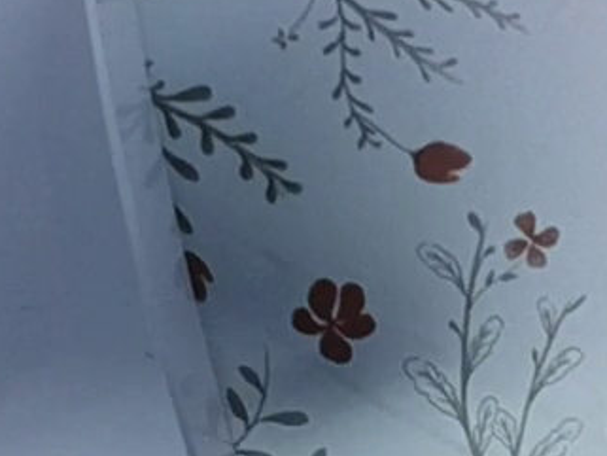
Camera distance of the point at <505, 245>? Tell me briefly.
It's about 5.2 in away.
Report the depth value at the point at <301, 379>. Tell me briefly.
About 5.2 in from the camera.
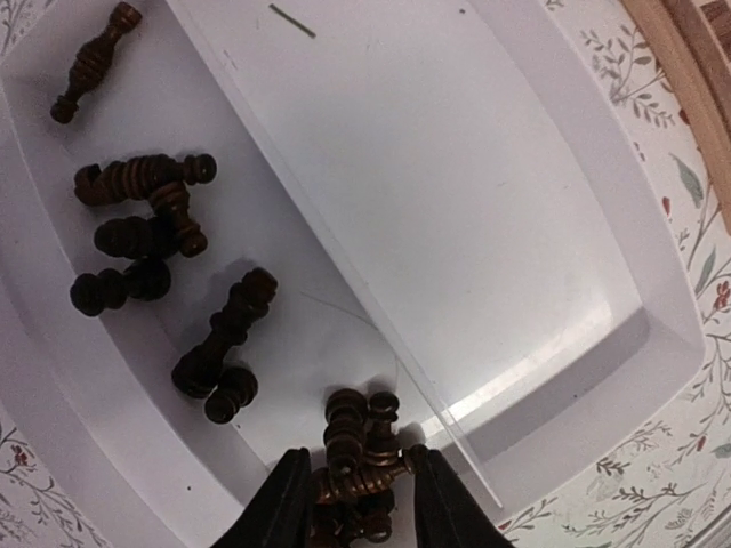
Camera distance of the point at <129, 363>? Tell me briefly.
It's about 4.6 in away.
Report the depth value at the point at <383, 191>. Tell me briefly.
About 5.5 in from the camera.
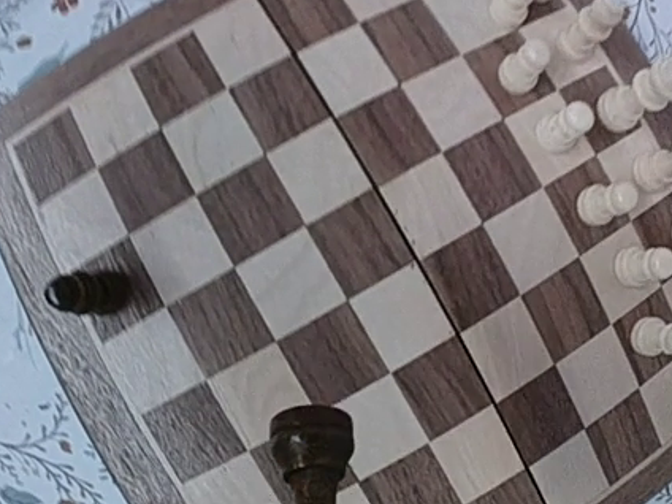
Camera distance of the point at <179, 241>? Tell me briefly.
It's about 7.6 in away.
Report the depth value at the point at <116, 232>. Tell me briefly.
About 7.6 in from the camera.
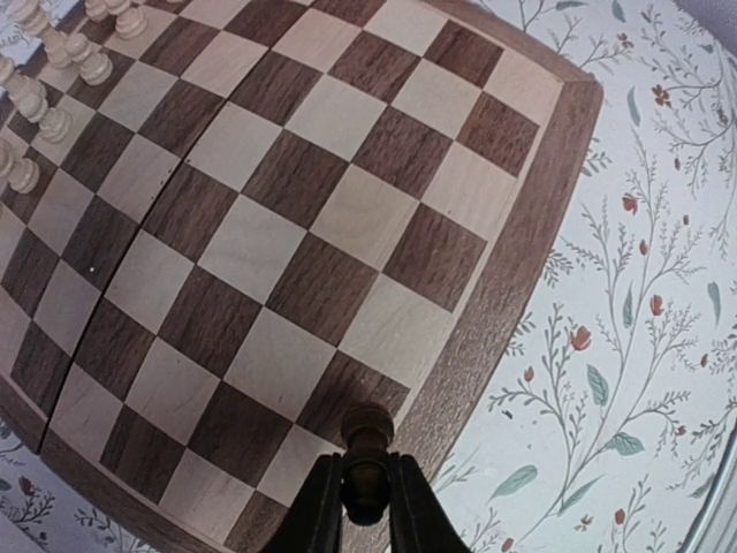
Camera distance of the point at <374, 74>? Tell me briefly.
It's about 5.9 in away.
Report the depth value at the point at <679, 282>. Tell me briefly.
About 6.8 in from the camera.
